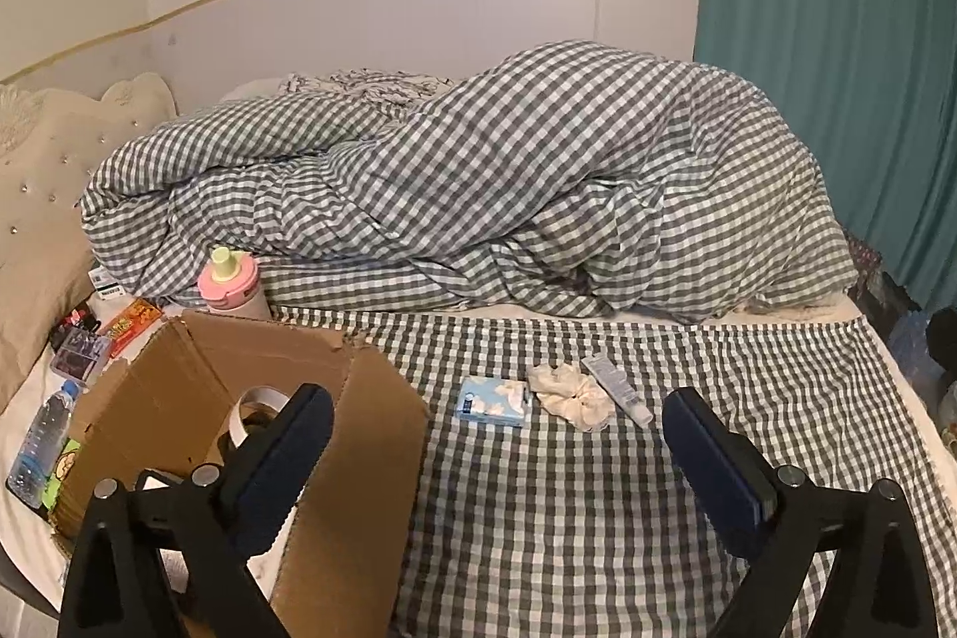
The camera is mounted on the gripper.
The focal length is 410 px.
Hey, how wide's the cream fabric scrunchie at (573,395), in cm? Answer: 6.1 cm or so.
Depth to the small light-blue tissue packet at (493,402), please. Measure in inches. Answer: It's roughly 16.6 in from the lens.
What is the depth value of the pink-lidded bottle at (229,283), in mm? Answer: The depth is 415 mm.
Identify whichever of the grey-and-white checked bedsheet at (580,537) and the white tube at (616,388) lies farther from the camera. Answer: Farther: the white tube
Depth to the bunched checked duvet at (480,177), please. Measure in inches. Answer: Depth: 18.5 in.
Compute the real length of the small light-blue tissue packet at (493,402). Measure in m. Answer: 0.073 m or so.
